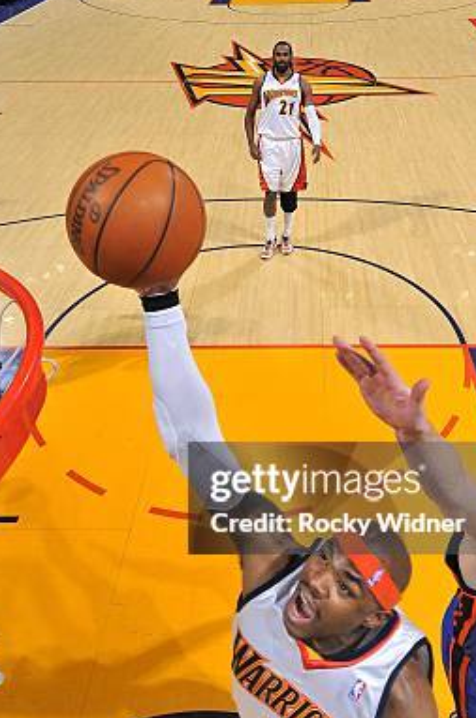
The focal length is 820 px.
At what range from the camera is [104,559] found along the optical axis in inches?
150

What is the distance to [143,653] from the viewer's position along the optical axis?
3.38m

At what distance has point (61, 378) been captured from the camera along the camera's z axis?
5065mm

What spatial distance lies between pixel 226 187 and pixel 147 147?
148cm

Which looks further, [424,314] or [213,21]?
[213,21]

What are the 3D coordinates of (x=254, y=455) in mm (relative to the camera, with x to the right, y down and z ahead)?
(91, 502, 4323)

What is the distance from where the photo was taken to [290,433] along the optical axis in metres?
4.47

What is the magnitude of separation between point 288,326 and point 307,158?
131 inches

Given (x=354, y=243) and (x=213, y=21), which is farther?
(x=213, y=21)

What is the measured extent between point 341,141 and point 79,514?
19.3 ft

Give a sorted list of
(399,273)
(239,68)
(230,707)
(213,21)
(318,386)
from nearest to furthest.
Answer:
(230,707)
(318,386)
(399,273)
(239,68)
(213,21)

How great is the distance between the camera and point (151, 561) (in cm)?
378

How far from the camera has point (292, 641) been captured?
2007 millimetres

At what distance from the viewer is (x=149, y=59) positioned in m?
12.4

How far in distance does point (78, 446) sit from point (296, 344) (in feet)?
5.08

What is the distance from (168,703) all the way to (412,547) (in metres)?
1.28

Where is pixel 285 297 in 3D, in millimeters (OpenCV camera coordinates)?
(335, -436, 5807)

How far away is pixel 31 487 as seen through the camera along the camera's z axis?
13.9 ft

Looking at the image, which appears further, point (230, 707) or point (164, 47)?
point (164, 47)

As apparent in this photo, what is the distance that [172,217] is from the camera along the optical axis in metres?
2.27

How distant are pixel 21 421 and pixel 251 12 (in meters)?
14.3

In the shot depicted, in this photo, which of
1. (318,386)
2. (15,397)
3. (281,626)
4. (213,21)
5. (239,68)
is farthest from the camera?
(213,21)

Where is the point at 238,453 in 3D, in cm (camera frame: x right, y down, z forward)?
(0, 49, 432)
